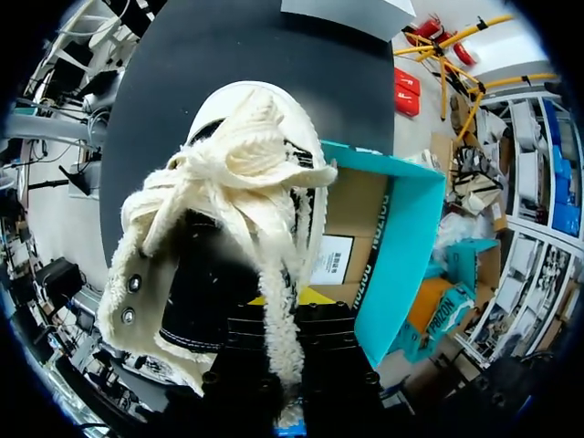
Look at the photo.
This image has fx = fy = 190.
**Question:** At what distance from the camera does the surface at (198, 63) appear?
**Answer:** Roughly 0.273 m.

**Question:** At what distance from the camera does the surface at (377, 281) appear?
**Answer:** Roughly 0.355 m.

**Question:** At what distance from the camera does the surface at (328, 213) appear?
**Answer:** Roughly 0.370 m.

**Question:** At what distance from the camera does the surface at (419, 278) appear?
**Answer:** Roughly 0.254 m.

**Question:** At what distance from the camera does the surface at (247, 158) appear?
**Answer:** Roughly 0.075 m.

**Question:** At what distance from the camera does the surface at (146, 136) appear?
**Answer:** Roughly 0.291 m.

**Question:** Check whether the distance from the camera to the surface at (349, 73) exceeds 0.2 m.
**Answer:** Yes

**Question:** Please estimate how far the surface at (349, 73) lies from the surface at (328, 213).
**Answer:** Around 0.312 m.

